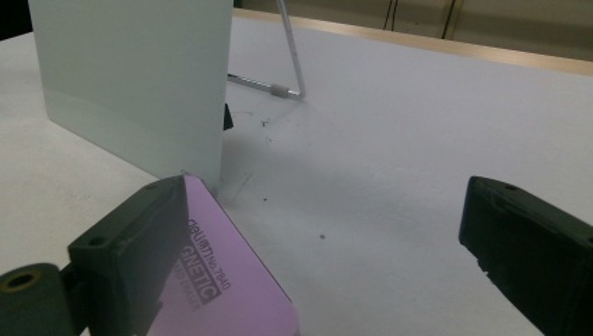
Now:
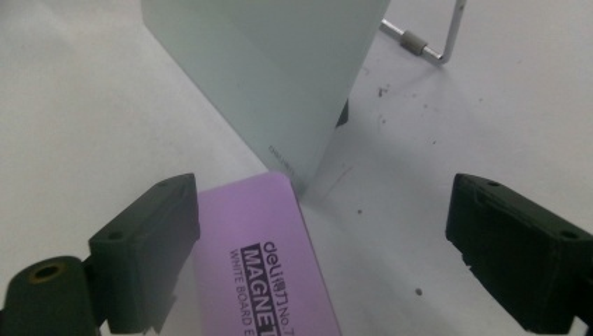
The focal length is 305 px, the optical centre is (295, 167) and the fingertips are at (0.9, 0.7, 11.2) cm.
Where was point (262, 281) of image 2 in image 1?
[198, 264]
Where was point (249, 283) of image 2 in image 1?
[188, 269]
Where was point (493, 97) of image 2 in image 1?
[343, 110]
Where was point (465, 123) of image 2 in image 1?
[328, 129]
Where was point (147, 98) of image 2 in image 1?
[59, 170]
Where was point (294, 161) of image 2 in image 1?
[202, 173]
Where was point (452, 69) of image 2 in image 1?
[310, 100]
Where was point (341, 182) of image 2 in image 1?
[247, 185]
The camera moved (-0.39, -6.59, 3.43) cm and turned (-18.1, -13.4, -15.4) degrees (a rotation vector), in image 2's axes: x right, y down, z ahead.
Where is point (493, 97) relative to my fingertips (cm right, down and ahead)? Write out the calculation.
Match in image 1: (343, 110)
Lens distortion: small
With the camera's turn undone = (343, 110) rotated by (18.1, 13.4, 15.4) degrees = (462, 21)
Shift in y = 21 - 97 = -76 px
Pixels from centre = 21 - 167 = -146 px
Depth = (focal length × move down - pixels from centre × move ahead) / shift = (305 × (-6.59) - (-146) × 3.43) / (-76) = (-2009.95 - (-500.78)) / (-76) = -1509.17 / (-76) = 19.9 cm
Right of the camera = (x - centre x) × depth / focal length = (493 - 295) × 19.9 / 305 = 12.9 cm
Down from the camera = (y - centre y) × depth / focal length = (97 - 167) × 19.9 / 305 = -4.6 cm
From the fingertips = (right, down, depth) - fingertips = (12.9, -4.6, 19.9) - (0.9, 0.7, 11.2) = (12.0, -5.3, 8.7) cm
Between the fingers? no
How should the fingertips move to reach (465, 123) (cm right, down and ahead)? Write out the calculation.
Match in image 1: (328, 129)
Lens distortion: small
With the camera's turn undone = (328, 129) rotated by (18.1, 13.4, 15.4) degrees = (435, 41)
Shift in y = 41 - 123 = -82 px
Pixels from centre = 41 - 167 = -126 px
Depth = (focal length × move down - pixels from centre × move ahead) / shift = (305 × (-6.59) - (-126) × 3.43) / (-82) = (-2009.95 - (-432.18)) / (-82) = -1577.77 / (-82) = 19.2 cm
Right of the camera = (x - centre x) × depth / focal length = (465 - 295) × 19.2 / 305 = 10.7 cm
Down from the camera = (y - centre y) × depth / focal length = (123 - 167) × 19.2 / 305 = -2.8 cm
From the fingertips = (right, down, depth) - fingertips = (10.7, -2.8, 19.2) - (0.9, 0.7, 11.2) = (9.8, -3.5, 8.0) cm
Between the fingers? no
